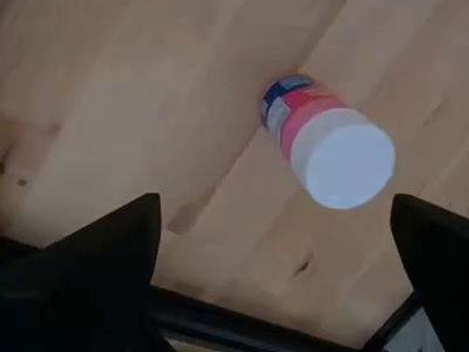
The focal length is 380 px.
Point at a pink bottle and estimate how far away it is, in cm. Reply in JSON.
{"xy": [330, 144], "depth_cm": 14.6}
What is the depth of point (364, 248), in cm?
28.4
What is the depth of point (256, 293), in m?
0.28
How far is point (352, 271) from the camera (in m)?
0.29
